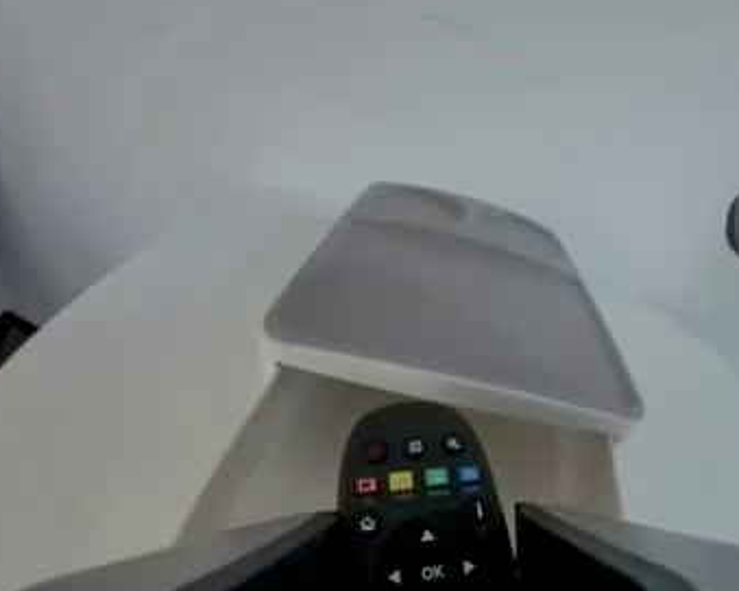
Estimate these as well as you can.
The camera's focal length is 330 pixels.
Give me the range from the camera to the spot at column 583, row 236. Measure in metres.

About 0.415 metres.

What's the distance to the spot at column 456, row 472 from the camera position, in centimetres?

About 9.2 centimetres.

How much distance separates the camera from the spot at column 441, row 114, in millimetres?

About 401 millimetres.

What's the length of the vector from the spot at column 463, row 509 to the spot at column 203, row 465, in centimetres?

About 15.3 centimetres.

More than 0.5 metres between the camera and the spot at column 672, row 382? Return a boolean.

False

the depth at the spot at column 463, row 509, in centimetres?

About 8.4 centimetres.

